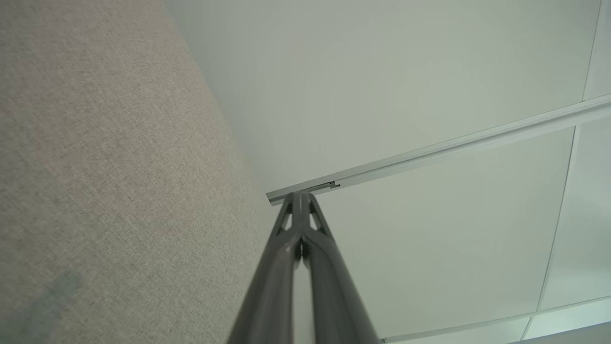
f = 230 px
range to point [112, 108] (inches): 7
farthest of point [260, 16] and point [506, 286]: point [506, 286]
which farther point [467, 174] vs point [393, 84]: point [467, 174]
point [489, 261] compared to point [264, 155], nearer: point [264, 155]
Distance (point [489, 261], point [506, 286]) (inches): 8
